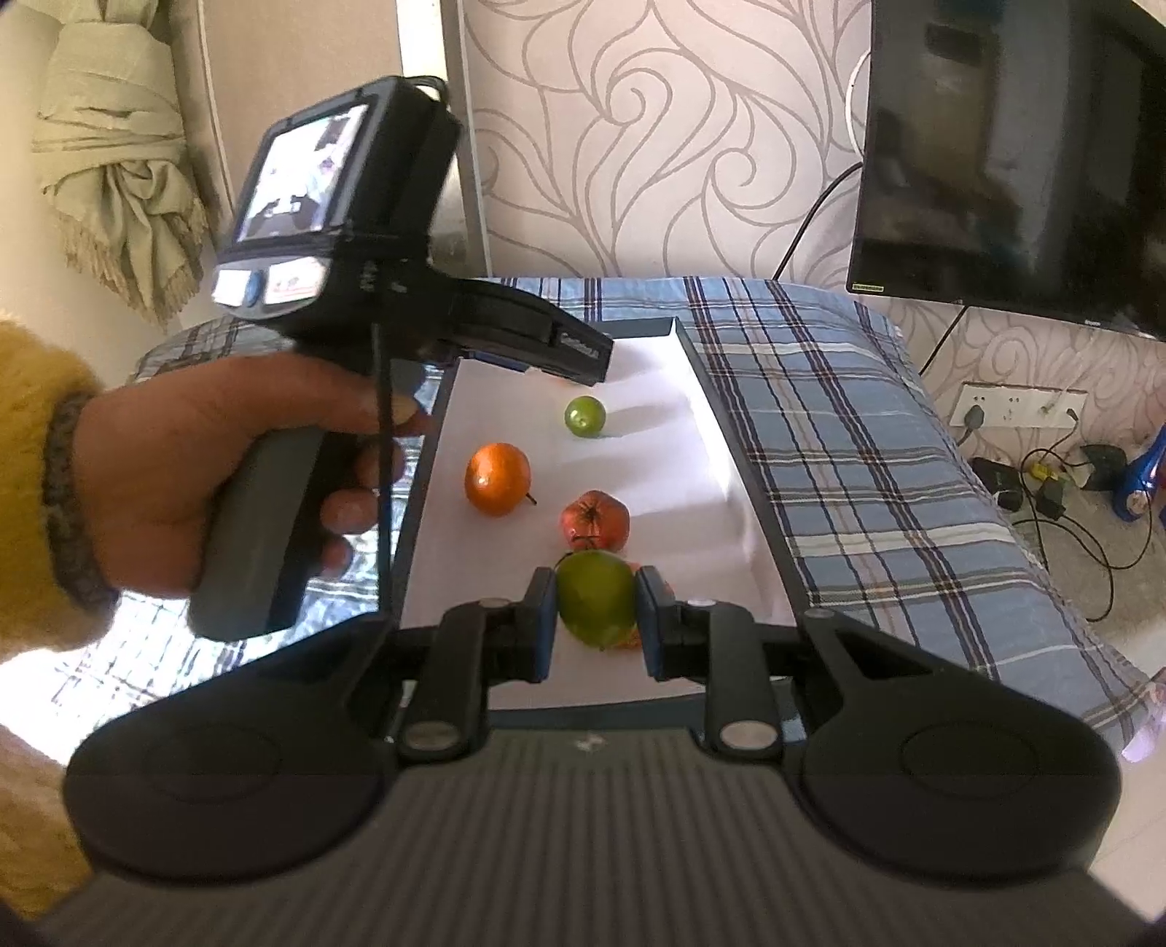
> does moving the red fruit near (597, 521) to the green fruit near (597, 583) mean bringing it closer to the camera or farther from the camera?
Closer
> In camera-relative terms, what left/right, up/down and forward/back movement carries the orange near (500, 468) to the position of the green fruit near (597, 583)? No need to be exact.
Right: 50 mm, down: 22 mm and back: 157 mm
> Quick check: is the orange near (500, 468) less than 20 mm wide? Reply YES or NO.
NO
